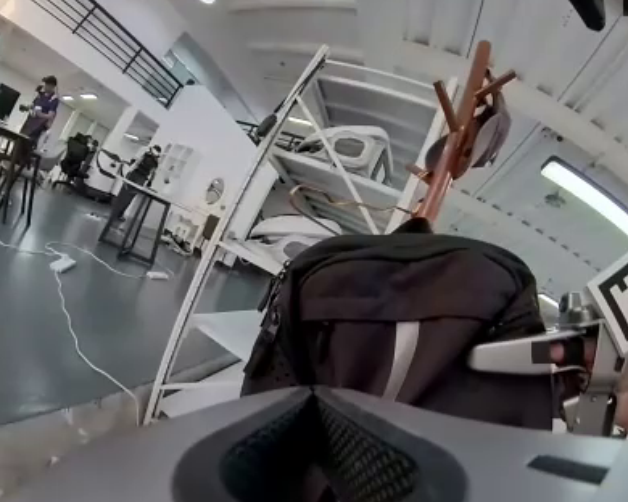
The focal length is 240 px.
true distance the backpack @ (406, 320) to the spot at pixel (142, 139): 6.98m
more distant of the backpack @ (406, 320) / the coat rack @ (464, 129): The coat rack
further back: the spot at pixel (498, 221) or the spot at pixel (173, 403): The spot at pixel (498, 221)
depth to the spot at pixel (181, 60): 5.01m
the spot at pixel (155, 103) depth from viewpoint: 4.93m
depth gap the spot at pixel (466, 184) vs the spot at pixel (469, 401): 2.69m
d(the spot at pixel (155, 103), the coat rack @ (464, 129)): 7.08m
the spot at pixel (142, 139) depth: 4.97m
